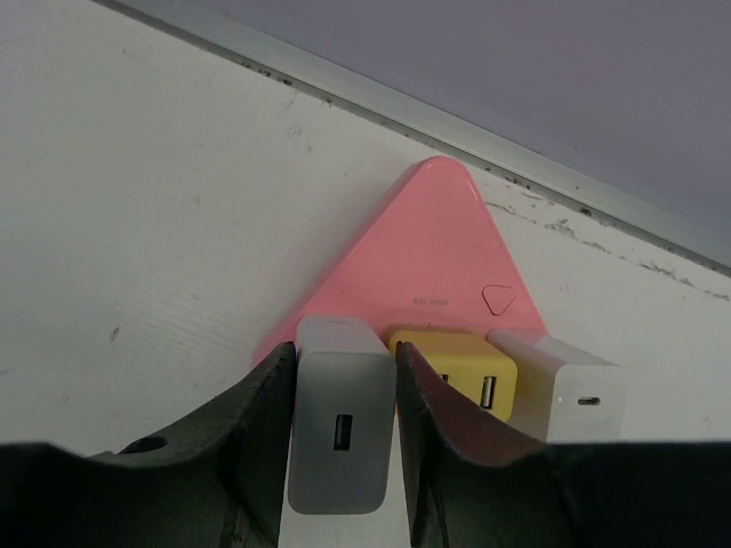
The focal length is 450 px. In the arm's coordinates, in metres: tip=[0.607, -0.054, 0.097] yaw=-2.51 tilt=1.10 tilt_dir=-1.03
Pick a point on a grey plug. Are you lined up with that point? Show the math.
Grey plug: pixel (340, 428)
Going straight down, the gripper lands at: (348, 351)
Error right in the picture ~ -0.004 m
Error up in the picture ~ -0.023 m
Picture right, in the arm's axes = (cos(yaw), sin(yaw)) = (cos(-2.51), sin(-2.51)) = (-0.807, -0.590)
Picture up, in the arm's axes = (-sin(yaw), cos(yaw)) = (0.590, -0.807)
Move = error right * picture right + error up * picture up = -0.004 * (-0.807, -0.590) + (-0.023) * (0.590, -0.807) = (-0.010, 0.021) m
Target = tip + move = (0.607, -0.054) + (-0.010, 0.021) = (0.597, -0.033) m
Distance to move = sqrt((-0.010)**2 + 0.021**2) = 0.023 m
Lined up (within 0.02 m)? 0.023 >= 0.02, so no
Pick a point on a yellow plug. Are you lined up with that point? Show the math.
Yellow plug: pixel (451, 365)
Going straight down, the gripper lands at: (348, 351)
Error right in the picture ~ 0.038 m
Error up in the picture ~ -0.004 m
Picture right, in the arm's axes = (cos(yaw), sin(yaw)) = (cos(-2.51), sin(-2.51)) = (-0.807, -0.590)
Picture up, in the arm's axes = (-sin(yaw), cos(yaw)) = (0.590, -0.807)
Move = error right * picture right + error up * picture up = 0.038 * (-0.807, -0.590) + (-0.004) * (0.590, -0.807) = (-0.033, -0.019) m
Target = tip + move = (0.607, -0.054) + (-0.033, -0.019) = (0.574, -0.073) m
Distance to move = sqrt((-0.033)**2 + (-0.019)**2) = 0.038 m
Lined up (within 0.02 m)? 0.038 >= 0.02, so no
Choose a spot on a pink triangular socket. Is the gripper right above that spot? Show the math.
Pink triangular socket: pixel (428, 246)
Going straight down, the gripper lands at: (348, 351)
Error right in the picture ~ 0.042 m
Error up in the picture ~ 0.052 m
Picture right, in the arm's axes = (cos(yaw), sin(yaw)) = (cos(-2.51), sin(-2.51)) = (-0.807, -0.590)
Picture up, in the arm's axes = (-sin(yaw), cos(yaw)) = (0.590, -0.807)
Move = error right * picture right + error up * picture up = 0.042 * (-0.807, -0.590) + 0.052 * (0.590, -0.807) = (-0.003, -0.067) m
Target = tip + move = (0.607, -0.054) + (-0.003, -0.067) = (0.604, -0.121) m
Distance to move = sqrt((-0.003)**2 + (-0.067)**2) = 0.067 m
Lined up (within 0.02 m)? 0.067 >= 0.02, so no
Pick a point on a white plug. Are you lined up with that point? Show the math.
White plug: pixel (565, 388)
Going straight down, the gripper lands at: (348, 351)
Error right in the picture ~ 0.073 m
Error up in the picture ~ -0.012 m
Picture right, in the arm's axes = (cos(yaw), sin(yaw)) = (cos(-2.51), sin(-2.51)) = (-0.807, -0.590)
Picture up, in the arm's axes = (-sin(yaw), cos(yaw)) = (0.590, -0.807)
Move = error right * picture right + error up * picture up = 0.073 * (-0.807, -0.590) + (-0.012) * (0.590, -0.807) = (-0.066, -0.033) m
Target = tip + move = (0.607, -0.054) + (-0.066, -0.033) = (0.541, -0.087) m
Distance to move = sqrt((-0.066)**2 + (-0.033)**2) = 0.074 m
Lined up (within 0.02 m)? 0.074 >= 0.02, so no
